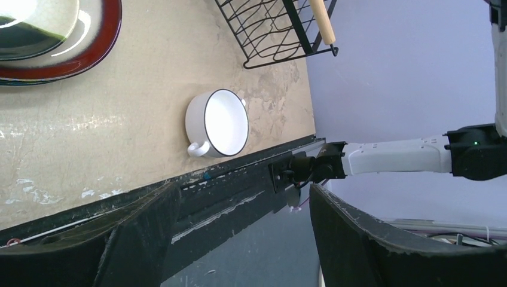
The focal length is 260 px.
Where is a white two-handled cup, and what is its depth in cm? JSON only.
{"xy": [217, 118], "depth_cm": 44.8}
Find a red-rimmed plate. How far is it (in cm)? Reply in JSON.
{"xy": [81, 52], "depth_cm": 25.9}
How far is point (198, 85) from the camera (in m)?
0.434
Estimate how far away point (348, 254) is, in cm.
8.5
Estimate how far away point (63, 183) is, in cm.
26.2
